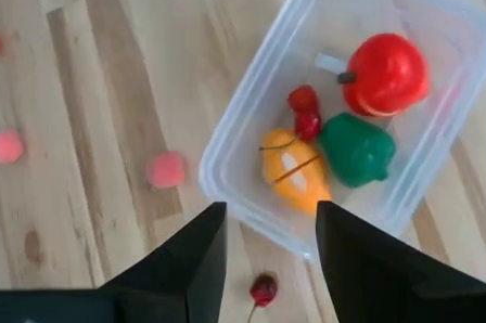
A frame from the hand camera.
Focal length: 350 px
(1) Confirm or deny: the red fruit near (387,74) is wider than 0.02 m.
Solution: Yes
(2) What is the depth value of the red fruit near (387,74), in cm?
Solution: 23.5 cm
